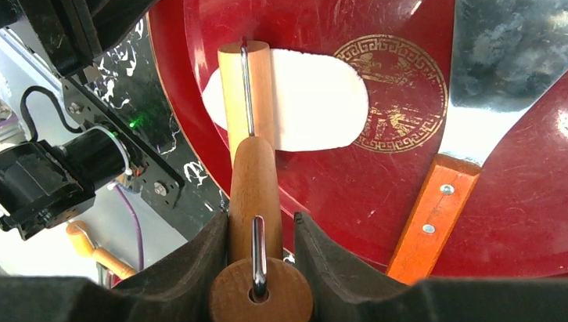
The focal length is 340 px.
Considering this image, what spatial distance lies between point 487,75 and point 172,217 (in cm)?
39.3

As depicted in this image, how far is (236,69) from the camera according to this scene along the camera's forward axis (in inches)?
7.53

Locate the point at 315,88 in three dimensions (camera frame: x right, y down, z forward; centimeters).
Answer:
(2.0, -4.5, 21.6)

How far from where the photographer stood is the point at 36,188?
0.995 ft

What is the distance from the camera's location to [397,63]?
187mm

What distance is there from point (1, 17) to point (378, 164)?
207 mm

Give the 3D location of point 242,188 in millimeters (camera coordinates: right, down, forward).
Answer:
(-19, 12, 152)

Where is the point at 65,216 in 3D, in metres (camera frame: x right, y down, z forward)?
(-0.223, 0.056, 0.330)

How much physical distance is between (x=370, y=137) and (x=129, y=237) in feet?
1.71

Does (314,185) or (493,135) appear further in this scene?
(314,185)

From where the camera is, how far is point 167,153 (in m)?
0.37

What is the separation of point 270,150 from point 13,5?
126mm

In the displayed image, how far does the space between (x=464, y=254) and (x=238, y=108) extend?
17.6cm

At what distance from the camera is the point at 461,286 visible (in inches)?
1.35

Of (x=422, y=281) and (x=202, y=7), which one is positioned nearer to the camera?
(x=422, y=281)

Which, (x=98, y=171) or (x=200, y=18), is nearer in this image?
(x=200, y=18)

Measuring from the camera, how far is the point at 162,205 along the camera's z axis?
441mm

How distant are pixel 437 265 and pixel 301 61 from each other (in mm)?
171

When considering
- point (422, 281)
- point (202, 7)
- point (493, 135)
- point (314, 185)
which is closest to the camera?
point (422, 281)

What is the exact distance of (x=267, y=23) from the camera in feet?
0.71

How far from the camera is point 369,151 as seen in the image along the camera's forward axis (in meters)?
0.23

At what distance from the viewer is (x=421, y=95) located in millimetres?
189

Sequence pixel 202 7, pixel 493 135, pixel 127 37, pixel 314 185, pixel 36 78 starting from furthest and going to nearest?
pixel 36 78 > pixel 127 37 > pixel 314 185 > pixel 202 7 > pixel 493 135
